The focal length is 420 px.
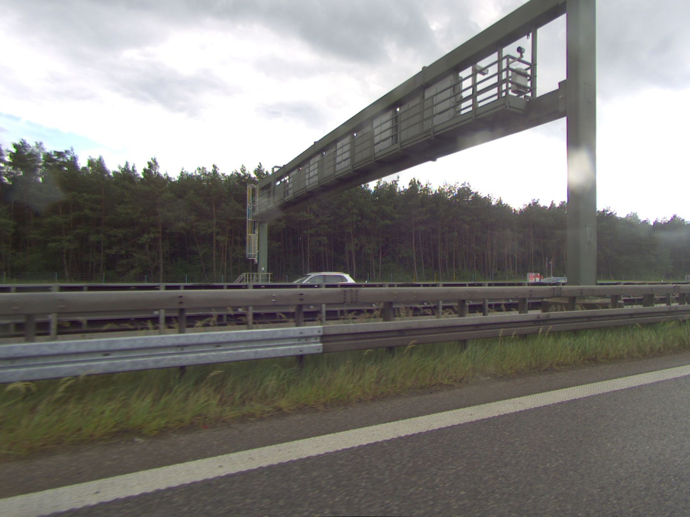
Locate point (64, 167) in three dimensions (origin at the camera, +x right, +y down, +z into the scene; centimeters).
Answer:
(-2988, -928, 4683)

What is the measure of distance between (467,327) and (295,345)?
260 cm

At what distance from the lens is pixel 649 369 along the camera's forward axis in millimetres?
6055

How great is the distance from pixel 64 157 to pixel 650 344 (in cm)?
5513

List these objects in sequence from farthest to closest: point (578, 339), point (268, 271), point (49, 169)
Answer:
1. point (49, 169)
2. point (268, 271)
3. point (578, 339)

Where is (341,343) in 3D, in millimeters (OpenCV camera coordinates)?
(-38, 973, 5072)

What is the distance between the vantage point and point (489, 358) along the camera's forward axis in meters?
5.73

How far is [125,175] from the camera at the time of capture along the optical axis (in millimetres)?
53893

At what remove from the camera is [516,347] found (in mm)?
6076

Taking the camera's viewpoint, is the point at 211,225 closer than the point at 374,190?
Yes

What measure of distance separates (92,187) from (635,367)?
5237 centimetres

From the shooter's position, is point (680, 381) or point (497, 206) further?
point (497, 206)

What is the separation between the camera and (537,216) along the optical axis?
6866cm

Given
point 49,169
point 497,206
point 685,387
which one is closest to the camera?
point 685,387

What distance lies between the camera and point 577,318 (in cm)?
717

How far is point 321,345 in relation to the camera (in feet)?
16.1

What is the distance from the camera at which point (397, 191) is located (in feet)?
216

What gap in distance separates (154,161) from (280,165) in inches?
904

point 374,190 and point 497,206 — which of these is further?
point 497,206

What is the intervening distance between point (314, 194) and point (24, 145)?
4313cm

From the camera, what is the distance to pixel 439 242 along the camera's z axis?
6119 cm

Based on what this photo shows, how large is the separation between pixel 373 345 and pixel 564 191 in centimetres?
681

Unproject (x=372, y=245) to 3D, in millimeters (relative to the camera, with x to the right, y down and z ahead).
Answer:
(3492, -1587, 53312)
